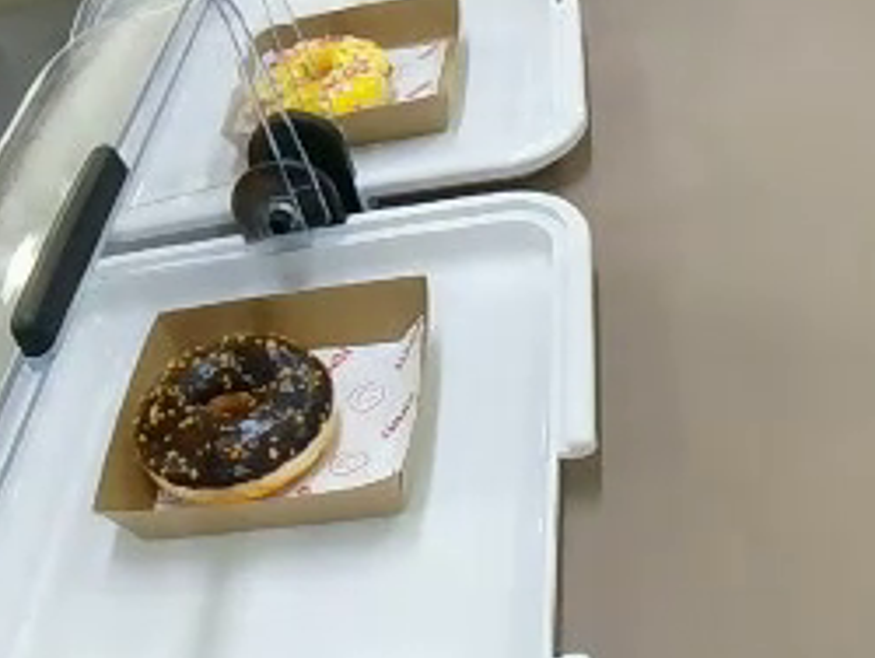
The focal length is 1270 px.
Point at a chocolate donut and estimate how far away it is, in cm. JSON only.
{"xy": [239, 414], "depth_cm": 56.3}
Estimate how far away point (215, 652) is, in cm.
50.2
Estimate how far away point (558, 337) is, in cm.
55.5
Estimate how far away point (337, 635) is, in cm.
49.3
